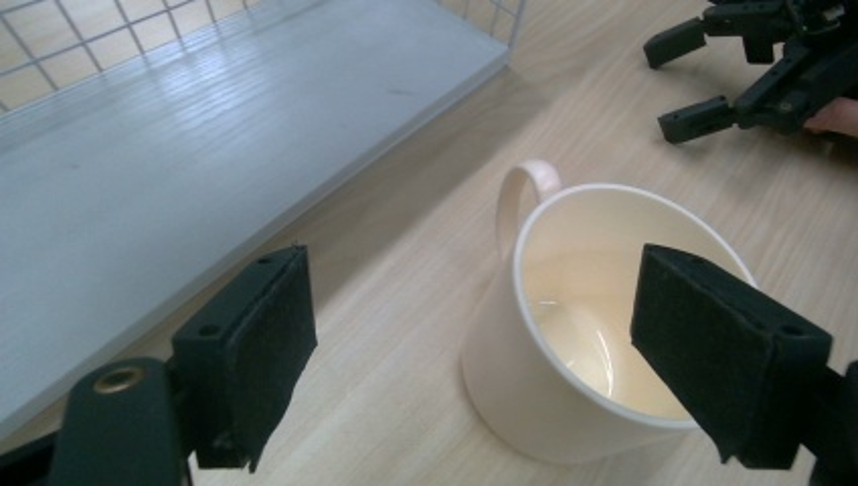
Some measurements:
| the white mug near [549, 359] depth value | 11.8 cm. |
